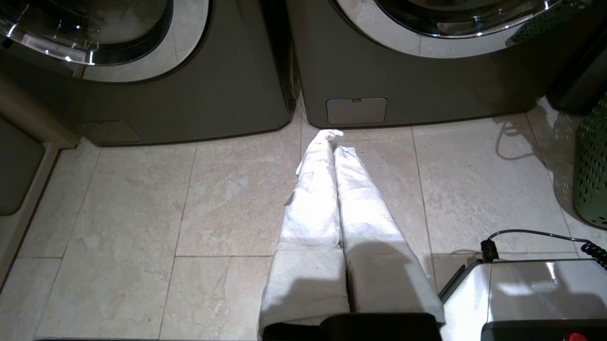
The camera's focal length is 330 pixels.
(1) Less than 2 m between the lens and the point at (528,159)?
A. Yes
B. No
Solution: A. Yes
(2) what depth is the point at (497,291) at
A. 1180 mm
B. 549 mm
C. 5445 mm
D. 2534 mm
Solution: B. 549 mm
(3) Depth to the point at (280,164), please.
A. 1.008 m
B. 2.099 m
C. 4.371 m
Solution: A. 1.008 m
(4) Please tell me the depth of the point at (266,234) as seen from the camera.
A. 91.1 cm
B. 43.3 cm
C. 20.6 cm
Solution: A. 91.1 cm
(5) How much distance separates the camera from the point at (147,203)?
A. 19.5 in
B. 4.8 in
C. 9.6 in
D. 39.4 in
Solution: D. 39.4 in
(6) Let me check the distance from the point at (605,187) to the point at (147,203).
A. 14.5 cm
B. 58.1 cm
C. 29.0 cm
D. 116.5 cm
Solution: D. 116.5 cm
